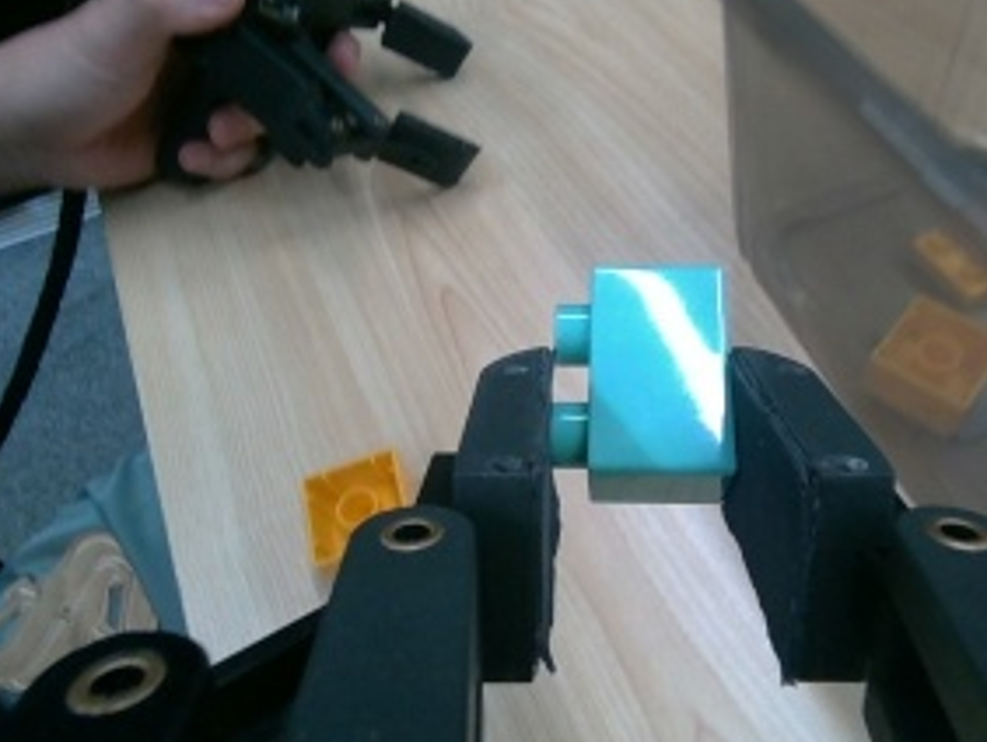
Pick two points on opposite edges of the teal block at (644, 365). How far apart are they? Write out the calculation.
Physical size ≈ 3.0 cm
Edge pixels: (644, 271), (644, 498)
Size in the image = 498 − 271 = 227 px
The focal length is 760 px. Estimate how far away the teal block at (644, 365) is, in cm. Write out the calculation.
Depth = focal length × physical size / size in the image = 760 × 3.0 / 227 = 10.0 cm
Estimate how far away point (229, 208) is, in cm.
35.4
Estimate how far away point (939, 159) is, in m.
0.142
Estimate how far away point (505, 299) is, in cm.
30.4
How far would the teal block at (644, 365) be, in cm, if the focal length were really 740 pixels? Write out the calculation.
Depth = focal length × physical size / size in the image = 740 × 3.0 / 227 = 9.8 cm
